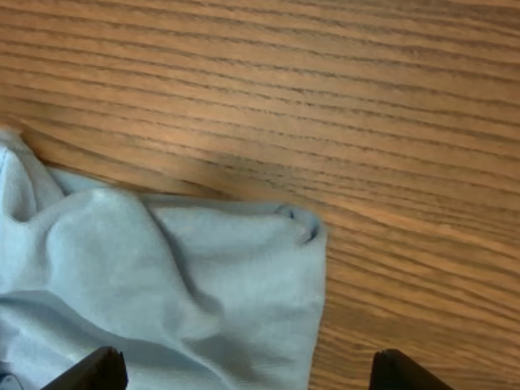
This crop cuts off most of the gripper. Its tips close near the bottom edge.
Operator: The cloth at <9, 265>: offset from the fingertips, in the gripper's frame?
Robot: Left: 9.8 centimetres, down: 2.2 centimetres, forward: 7.8 centimetres
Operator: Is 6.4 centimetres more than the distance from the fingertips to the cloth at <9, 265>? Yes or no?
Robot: No
